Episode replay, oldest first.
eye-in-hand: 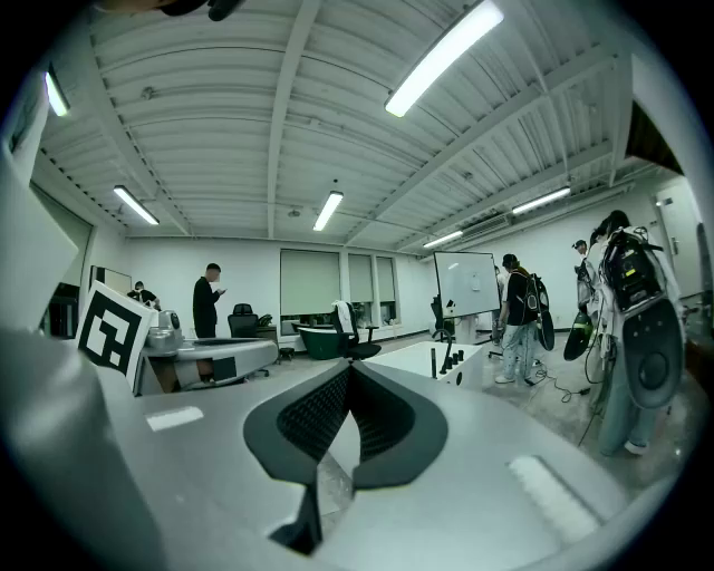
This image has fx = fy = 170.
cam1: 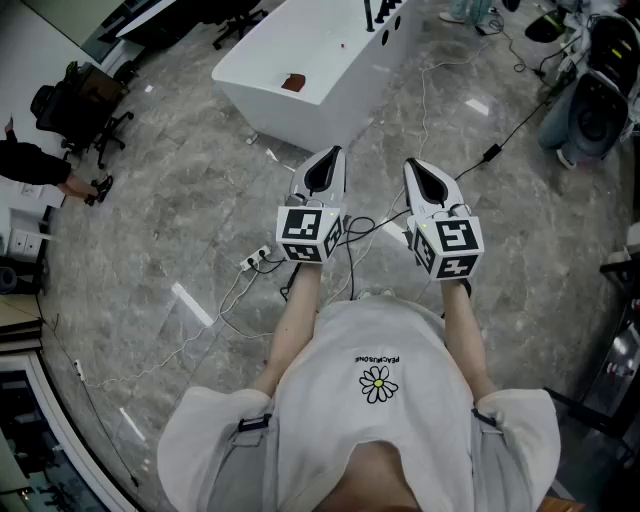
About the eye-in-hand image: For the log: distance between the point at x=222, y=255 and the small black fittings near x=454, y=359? approximately 436 cm
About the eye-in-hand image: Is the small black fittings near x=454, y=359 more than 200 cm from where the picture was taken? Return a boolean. false
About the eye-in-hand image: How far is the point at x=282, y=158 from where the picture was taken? approximately 167 cm
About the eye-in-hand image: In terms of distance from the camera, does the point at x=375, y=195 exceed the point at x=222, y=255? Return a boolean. false
